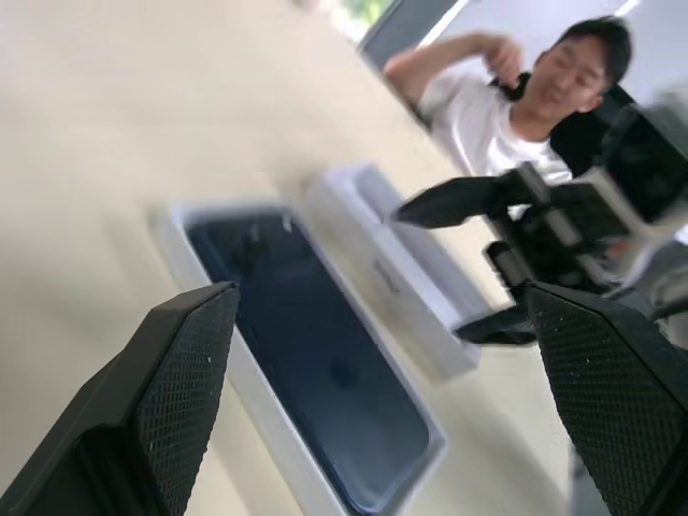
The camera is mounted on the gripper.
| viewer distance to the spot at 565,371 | 8.5 centimetres |
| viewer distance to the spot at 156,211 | 21.0 centimetres |
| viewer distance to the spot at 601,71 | 98.9 centimetres |
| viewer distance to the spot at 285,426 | 17.3 centimetres |
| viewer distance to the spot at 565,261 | 20.1 centimetres |
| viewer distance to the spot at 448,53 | 98.9 centimetres |
